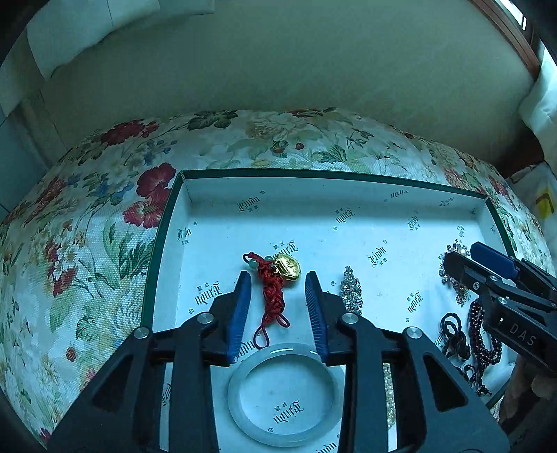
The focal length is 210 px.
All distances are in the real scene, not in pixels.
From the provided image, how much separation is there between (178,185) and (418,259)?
0.195 meters

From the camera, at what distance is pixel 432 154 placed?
276 mm

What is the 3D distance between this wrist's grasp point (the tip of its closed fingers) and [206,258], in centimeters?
5.1

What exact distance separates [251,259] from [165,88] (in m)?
0.317

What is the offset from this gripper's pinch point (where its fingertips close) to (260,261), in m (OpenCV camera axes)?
(-0.010, -0.012, 0.002)

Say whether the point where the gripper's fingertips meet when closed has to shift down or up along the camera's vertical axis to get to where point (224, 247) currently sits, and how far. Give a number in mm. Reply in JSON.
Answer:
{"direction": "up", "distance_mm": 19}

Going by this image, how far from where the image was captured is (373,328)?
6.8 cm

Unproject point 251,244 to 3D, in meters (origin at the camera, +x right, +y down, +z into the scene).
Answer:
(-0.019, 0.014, 0.148)

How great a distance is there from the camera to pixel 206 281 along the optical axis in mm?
131

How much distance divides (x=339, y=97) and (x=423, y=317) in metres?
0.347

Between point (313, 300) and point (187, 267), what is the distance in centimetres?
8.8

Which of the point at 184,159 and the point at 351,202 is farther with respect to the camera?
the point at 184,159

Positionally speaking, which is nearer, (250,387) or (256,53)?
(250,387)

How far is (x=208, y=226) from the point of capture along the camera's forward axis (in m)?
0.152

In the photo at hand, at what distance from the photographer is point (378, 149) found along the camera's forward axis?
231mm

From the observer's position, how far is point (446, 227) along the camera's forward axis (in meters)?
0.172

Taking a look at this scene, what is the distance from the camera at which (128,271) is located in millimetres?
129

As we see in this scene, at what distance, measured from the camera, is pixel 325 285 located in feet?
0.445

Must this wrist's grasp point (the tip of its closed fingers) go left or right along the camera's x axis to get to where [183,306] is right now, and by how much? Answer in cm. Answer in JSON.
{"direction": "left", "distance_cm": 6.0}

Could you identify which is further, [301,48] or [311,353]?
[301,48]

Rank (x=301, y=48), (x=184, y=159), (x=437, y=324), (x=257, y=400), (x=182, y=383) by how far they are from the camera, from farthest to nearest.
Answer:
(x=301, y=48) > (x=184, y=159) > (x=437, y=324) > (x=257, y=400) > (x=182, y=383)

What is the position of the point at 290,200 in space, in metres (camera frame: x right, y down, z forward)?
(0.009, -0.019, 0.161)

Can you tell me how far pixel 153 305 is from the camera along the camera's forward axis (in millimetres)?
94

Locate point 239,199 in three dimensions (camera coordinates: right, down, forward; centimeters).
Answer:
(-2.9, -1.9, 15.8)

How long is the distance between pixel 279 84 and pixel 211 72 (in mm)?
110

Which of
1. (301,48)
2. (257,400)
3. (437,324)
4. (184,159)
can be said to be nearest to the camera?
(257,400)

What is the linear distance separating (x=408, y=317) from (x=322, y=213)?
10.6 cm
